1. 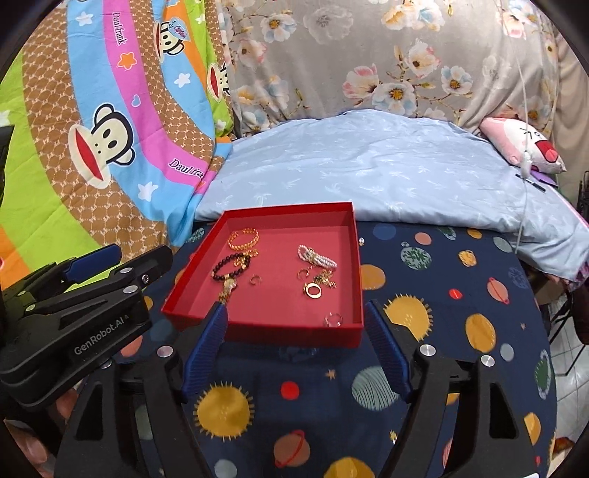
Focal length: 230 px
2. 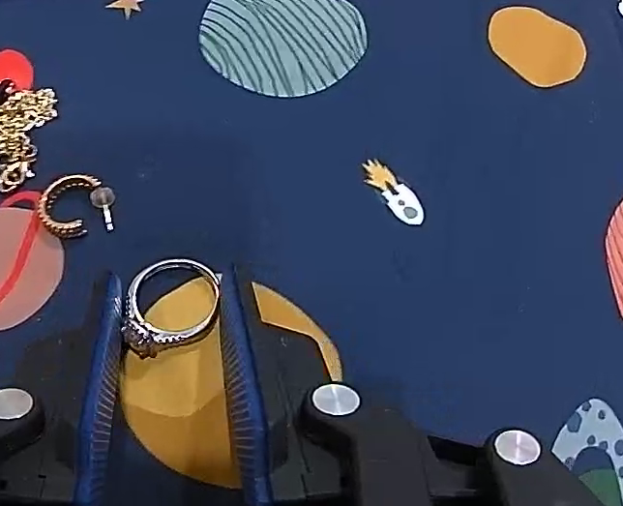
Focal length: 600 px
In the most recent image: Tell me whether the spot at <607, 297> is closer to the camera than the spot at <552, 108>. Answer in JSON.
{"result": true}
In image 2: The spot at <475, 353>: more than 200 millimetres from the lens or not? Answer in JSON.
{"result": false}
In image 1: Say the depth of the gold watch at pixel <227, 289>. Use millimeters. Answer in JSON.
{"result_mm": 321}
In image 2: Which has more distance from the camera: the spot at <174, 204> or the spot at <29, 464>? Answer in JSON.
{"result": "spot at <174, 204>"}
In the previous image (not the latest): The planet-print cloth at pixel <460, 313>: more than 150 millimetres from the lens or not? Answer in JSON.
{"result": true}
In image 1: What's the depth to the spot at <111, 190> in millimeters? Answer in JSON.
{"result_mm": 366}
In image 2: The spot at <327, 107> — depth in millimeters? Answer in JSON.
{"result_mm": 158}
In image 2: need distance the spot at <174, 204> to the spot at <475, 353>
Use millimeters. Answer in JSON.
{"result_mm": 79}
